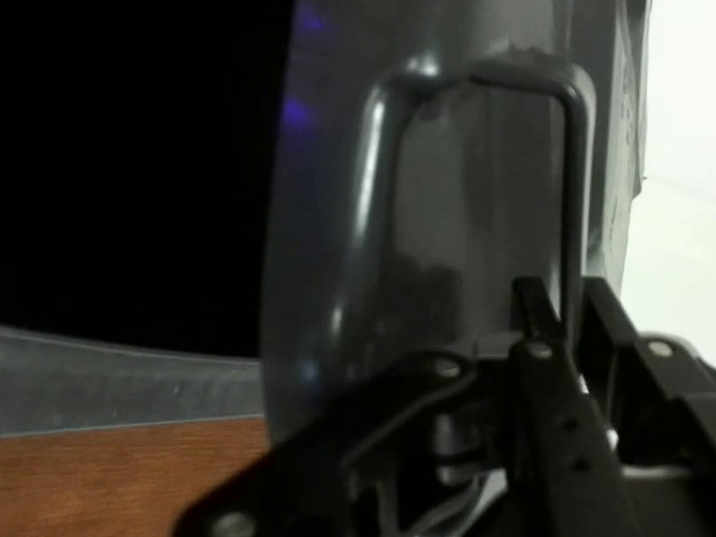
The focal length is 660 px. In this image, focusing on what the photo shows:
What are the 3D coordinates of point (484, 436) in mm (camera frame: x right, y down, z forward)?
(24, 31, 122)

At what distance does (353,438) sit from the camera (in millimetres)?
102

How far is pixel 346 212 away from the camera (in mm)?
129

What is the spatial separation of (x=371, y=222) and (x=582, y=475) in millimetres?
64

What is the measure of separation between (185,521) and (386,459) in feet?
0.096

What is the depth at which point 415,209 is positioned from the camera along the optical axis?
140 mm

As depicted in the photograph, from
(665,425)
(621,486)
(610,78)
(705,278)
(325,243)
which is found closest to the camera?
(621,486)

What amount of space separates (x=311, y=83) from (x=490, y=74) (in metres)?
0.036

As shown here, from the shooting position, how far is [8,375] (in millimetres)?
268

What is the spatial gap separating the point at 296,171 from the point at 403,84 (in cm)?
2.6

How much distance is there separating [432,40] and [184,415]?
288 mm

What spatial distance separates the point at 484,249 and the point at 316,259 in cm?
4.2

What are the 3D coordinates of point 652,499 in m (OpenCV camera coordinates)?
(0.040, 0.032, 0.087)

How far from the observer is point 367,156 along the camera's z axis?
127 millimetres

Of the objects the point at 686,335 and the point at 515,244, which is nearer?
the point at 515,244

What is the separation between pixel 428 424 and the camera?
4.34 inches

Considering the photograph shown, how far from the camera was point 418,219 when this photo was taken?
0.463 ft

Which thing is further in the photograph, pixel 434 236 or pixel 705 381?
pixel 434 236

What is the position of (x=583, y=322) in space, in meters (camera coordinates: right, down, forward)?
(0.054, 0.013, 0.155)

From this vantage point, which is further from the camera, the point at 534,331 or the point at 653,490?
the point at 534,331

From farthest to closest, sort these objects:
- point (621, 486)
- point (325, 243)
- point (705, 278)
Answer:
point (705, 278)
point (325, 243)
point (621, 486)

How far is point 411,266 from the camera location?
144 mm

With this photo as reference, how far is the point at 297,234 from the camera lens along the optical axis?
131 millimetres
